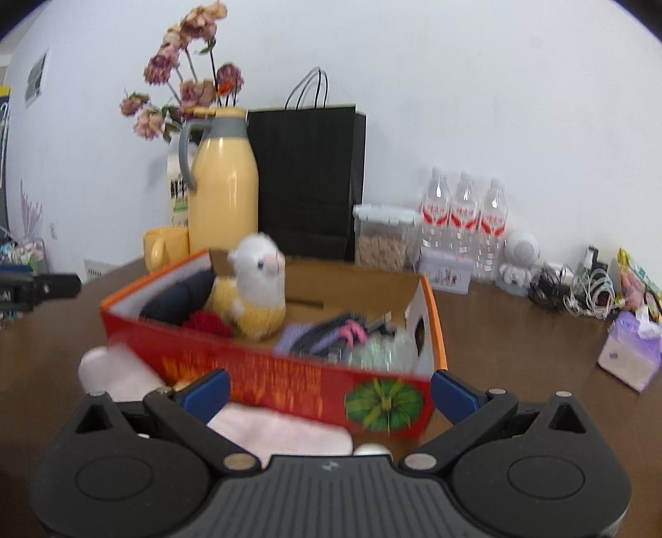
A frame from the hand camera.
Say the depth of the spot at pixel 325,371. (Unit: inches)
8.3 in
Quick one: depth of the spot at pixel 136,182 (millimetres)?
833 mm
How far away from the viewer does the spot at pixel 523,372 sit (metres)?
0.320 m
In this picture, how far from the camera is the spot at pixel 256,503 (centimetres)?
4.3 cm
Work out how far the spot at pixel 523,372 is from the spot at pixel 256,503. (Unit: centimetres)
37.7 cm
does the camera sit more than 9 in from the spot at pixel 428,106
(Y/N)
Y
